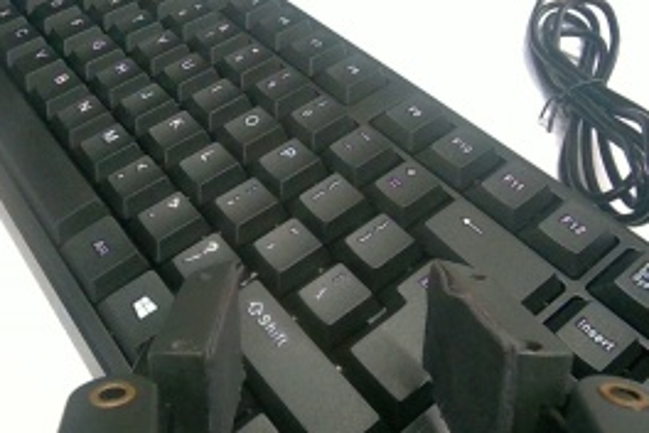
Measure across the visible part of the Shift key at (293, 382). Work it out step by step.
True size ≈ 1.7 cm
Endpoints: (267, 406), (324, 356)
Size in the image = sqrt((324 - 267)^2 + (406 - 356)^2) = 76 px
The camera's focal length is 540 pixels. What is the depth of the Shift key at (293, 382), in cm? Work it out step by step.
Depth = focal length * true size / size in the image = 540 * 1.7 / 76 = 12.1 cm
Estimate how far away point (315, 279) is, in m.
0.13
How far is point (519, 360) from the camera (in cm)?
6.8
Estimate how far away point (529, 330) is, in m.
0.07
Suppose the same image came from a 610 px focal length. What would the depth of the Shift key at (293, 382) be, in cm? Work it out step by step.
Depth = focal length * true size / size in the image = 610 * 1.7 / 76 = 13.6 cm
